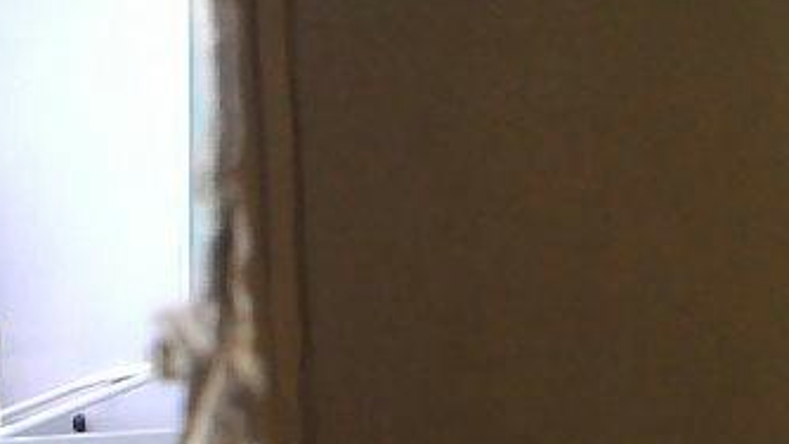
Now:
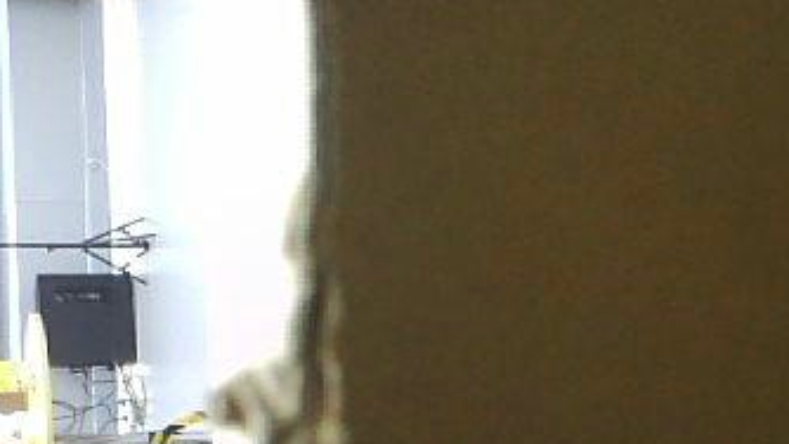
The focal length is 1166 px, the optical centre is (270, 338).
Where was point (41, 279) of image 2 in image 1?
out of view
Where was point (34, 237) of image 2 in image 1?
out of view
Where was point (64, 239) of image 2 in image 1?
out of view
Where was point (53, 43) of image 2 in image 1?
out of view
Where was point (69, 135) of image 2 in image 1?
out of view
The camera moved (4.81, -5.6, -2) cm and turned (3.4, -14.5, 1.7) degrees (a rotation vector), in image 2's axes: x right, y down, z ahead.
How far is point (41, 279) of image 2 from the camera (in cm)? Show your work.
In image 1: out of view, so can't triangulate
Estimated depth ≈ 573.5 cm
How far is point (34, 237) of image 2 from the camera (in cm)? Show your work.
In image 1: out of view, so can't triangulate
Estimated depth ≈ 582.7 cm
